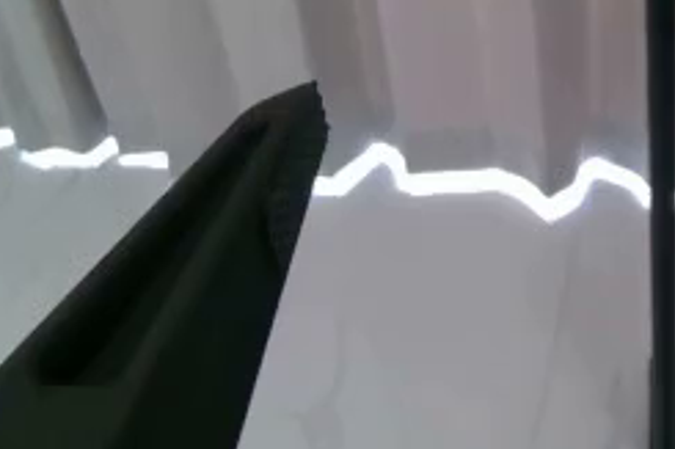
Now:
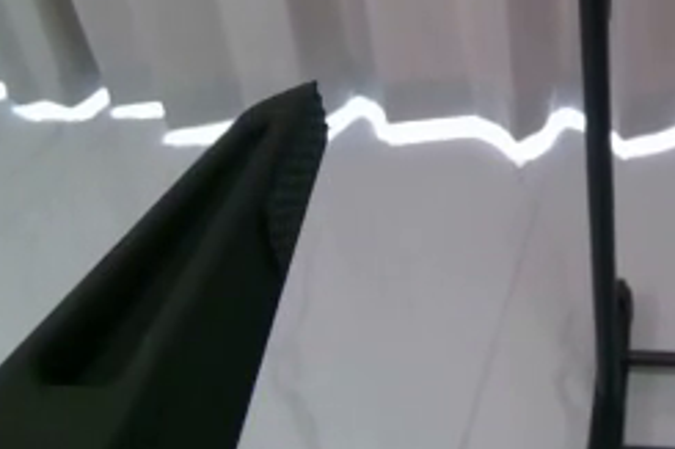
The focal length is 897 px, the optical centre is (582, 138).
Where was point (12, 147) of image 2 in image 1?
[22, 199]
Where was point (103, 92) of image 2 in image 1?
[111, 139]
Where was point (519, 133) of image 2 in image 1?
[549, 187]
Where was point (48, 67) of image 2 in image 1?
[59, 111]
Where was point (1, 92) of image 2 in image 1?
[8, 138]
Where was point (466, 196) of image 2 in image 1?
[499, 250]
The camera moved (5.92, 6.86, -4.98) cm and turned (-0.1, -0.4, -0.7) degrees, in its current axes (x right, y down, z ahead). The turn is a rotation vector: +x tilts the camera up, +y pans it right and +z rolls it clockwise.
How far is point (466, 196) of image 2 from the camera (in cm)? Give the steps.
Match in image 1: (499, 250)
Lens distortion: small
With the camera's turn undone = (499, 250) rotated by (0.1, 0.4, 0.7) degrees = (504, 247)
Shift in y = 247 - 196 = 51 px
Pixels from centre = 247 - 138 = 109 px
Depth = (focal length · move down - pixels from centre · move ahead) / shift = (897 · 6.86 - 109 · (-4.98)) / 51 = (6153.42 - (-542.82)) / 51 = 6696.24 / 51 = 131.3 cm
